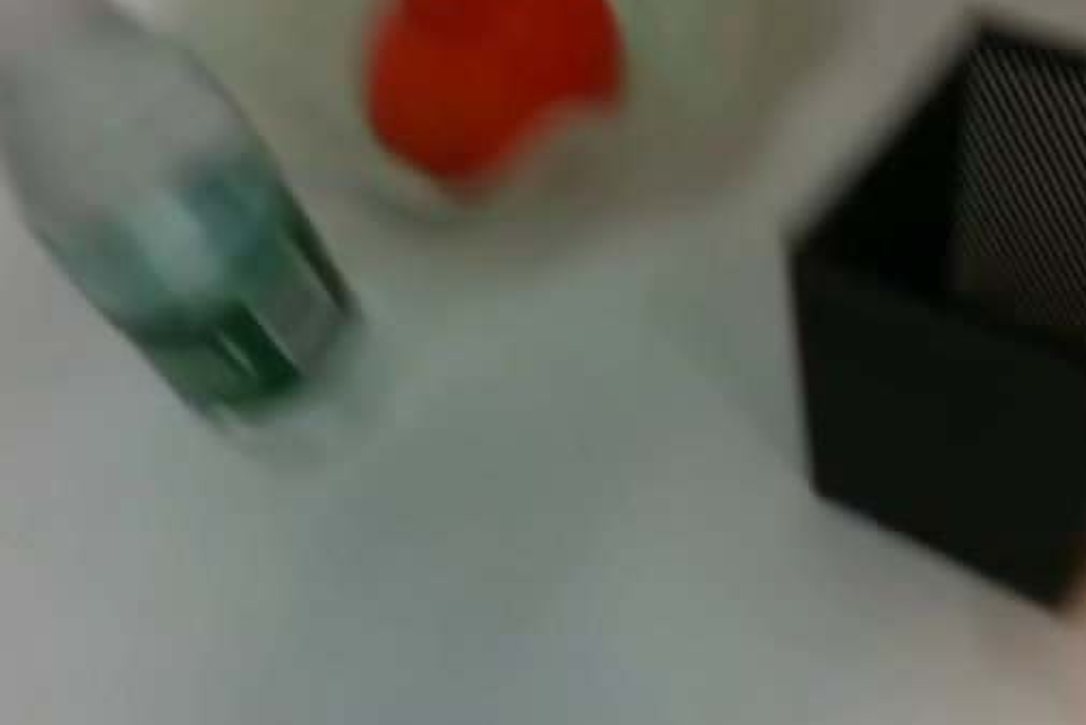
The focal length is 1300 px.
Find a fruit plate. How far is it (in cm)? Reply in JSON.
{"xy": [751, 78], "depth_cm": 42.2}
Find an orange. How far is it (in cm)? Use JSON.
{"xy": [484, 65], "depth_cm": 37.4}
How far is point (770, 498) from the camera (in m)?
0.349
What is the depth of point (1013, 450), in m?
0.264
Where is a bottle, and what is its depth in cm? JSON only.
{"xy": [168, 231], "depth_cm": 31.3}
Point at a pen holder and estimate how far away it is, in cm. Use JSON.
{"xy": [998, 377], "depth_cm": 24.5}
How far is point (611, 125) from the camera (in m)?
0.399
